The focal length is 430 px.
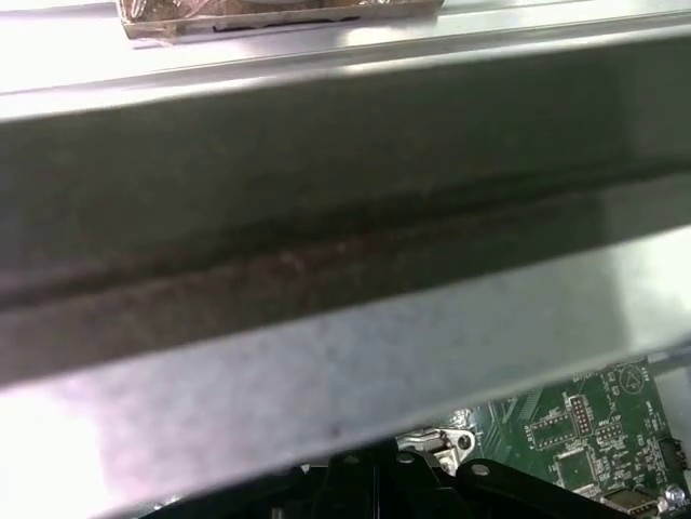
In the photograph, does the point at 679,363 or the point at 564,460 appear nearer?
the point at 564,460

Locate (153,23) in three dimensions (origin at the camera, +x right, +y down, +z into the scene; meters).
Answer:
(-0.087, -0.111, 0.194)

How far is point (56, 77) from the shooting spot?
18.7 centimetres

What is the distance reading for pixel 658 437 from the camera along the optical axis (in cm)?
18.9

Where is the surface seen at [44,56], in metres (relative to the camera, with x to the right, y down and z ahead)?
(-0.132, -0.092, 0.186)

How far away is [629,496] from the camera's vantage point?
17.6 cm

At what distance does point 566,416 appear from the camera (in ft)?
0.600

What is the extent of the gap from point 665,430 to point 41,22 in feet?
1.096

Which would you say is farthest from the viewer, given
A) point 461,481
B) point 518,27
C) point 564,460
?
point 518,27

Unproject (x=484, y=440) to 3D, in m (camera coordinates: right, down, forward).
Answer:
(0.058, 0.072, 0.175)

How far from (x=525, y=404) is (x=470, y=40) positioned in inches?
7.35

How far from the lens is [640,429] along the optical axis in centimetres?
18.8

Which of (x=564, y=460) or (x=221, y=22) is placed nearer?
(x=564, y=460)

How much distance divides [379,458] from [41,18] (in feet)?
0.754

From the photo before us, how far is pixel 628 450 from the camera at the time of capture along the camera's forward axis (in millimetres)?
186

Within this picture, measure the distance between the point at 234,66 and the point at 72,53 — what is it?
0.231 feet

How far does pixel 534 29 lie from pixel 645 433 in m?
0.212

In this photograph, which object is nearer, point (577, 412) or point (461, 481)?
point (461, 481)

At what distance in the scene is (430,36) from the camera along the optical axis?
22.5 centimetres

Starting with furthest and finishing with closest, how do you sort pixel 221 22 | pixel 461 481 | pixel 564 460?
1. pixel 221 22
2. pixel 564 460
3. pixel 461 481

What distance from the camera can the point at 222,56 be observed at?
201 mm

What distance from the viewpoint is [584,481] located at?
180 mm

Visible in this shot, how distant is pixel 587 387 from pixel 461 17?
0.646 feet
